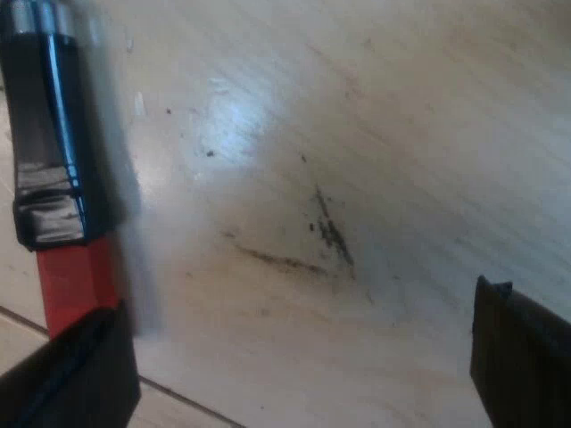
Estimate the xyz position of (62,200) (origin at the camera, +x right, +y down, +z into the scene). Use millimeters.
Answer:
(-77, -8, 183)

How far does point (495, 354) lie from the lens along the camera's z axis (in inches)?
3.80

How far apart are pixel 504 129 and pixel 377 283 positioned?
74mm

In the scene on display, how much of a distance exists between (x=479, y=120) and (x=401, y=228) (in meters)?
0.048

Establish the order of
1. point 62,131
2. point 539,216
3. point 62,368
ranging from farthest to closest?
point 539,216
point 62,131
point 62,368

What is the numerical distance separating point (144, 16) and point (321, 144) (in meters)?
0.077

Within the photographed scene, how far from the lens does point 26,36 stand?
0.175 m

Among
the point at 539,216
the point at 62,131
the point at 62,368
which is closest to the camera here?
the point at 62,368

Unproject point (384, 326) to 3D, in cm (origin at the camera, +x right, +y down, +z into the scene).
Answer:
(3.6, 4.1, 21.7)

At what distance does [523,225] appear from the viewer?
20.7 cm

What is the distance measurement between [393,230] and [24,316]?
14.9cm

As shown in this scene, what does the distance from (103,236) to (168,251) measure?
0.026 m

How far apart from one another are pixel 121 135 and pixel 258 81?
0.055m

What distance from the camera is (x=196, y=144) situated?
0.204 m

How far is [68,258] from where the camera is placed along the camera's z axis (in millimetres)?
187

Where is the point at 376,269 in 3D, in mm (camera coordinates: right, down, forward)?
(32, 18, 212)

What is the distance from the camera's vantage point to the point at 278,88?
0.653 ft

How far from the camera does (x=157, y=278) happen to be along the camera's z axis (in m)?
0.214

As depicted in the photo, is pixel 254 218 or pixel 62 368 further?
pixel 254 218

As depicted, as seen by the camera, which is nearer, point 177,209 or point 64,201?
point 64,201

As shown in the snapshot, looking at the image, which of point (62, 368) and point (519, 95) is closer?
point (62, 368)

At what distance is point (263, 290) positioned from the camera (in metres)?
0.215

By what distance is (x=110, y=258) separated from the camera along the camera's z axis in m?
0.202
